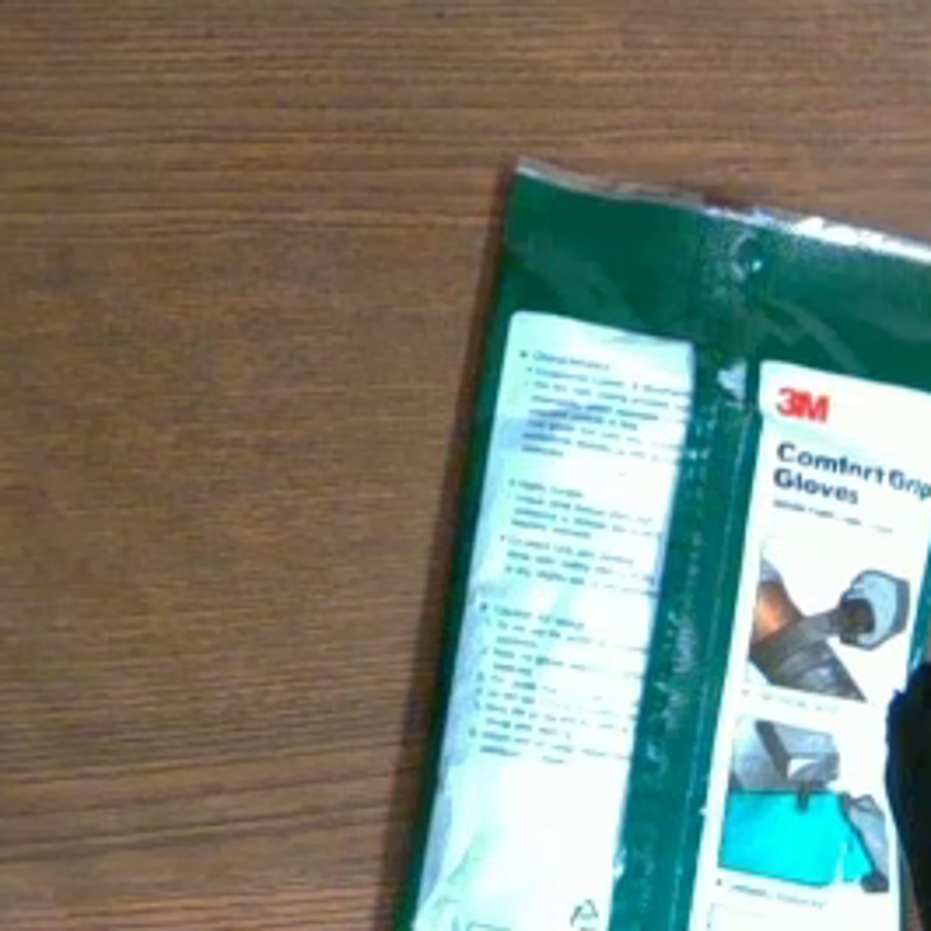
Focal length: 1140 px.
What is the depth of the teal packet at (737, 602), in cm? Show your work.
Physical size ≈ 13.1 cm
Endpoints: (455, 560), (925, 631)
Size in the image = √((925 - 455)² + (631 - 560)²) = 475 px
Distance = focal length × physical size / size in the image = 1140 × 13.1 / 475 = 31.4 cm
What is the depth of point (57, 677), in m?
0.304
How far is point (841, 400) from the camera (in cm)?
31.6
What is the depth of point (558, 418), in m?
0.312
